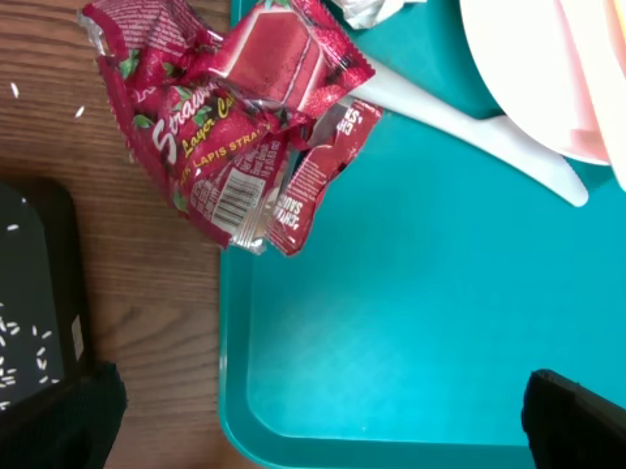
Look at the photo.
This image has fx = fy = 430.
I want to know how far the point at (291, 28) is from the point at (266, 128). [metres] roughly 0.043m
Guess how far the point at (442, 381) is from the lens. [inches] It's roughly 10.5in from the lens.
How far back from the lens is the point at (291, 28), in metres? Somewhere near 0.179m.
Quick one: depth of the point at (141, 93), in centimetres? Looks like 14.4cm.
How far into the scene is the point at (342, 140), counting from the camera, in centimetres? It's roughly 21.3cm from the lens.
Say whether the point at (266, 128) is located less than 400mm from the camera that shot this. yes
